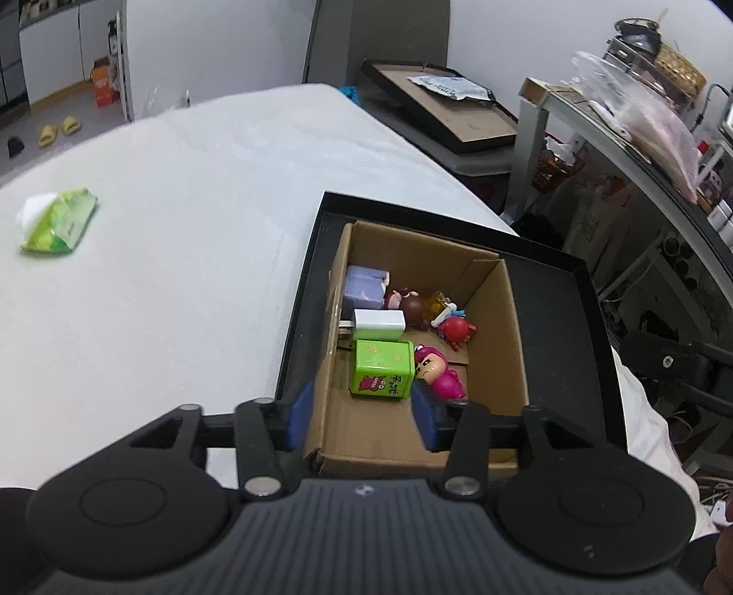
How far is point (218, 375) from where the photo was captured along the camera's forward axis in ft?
0.90

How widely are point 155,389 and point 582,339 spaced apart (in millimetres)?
501

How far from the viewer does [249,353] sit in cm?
29.1

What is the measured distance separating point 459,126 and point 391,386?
2.191 feet

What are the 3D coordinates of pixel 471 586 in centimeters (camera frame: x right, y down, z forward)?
(1.6, 4.1, 3.5)

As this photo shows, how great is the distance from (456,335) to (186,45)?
59.43 inches

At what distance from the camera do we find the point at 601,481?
0.05m

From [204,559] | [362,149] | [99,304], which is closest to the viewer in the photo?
[204,559]

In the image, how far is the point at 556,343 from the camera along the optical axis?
37.6 cm

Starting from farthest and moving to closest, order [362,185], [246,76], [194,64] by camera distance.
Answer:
[246,76] → [194,64] → [362,185]

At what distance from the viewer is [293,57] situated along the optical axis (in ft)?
4.29

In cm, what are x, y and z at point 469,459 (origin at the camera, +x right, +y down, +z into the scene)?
(2.4, 3.5, 6.9)

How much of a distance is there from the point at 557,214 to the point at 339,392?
86.1cm

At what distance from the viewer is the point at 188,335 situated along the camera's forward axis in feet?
0.94

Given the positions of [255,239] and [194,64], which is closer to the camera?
[255,239]

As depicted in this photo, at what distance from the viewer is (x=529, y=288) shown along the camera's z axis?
1.366ft

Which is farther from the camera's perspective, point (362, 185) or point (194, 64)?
point (194, 64)

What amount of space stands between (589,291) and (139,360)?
560 millimetres

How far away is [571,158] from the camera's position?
65.8 centimetres

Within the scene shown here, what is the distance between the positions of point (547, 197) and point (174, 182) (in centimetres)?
89.3

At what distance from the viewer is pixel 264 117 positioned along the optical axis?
53.7cm

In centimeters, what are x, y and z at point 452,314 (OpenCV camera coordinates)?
(8.7, 0.9, 32.1)

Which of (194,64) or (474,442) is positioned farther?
(194,64)
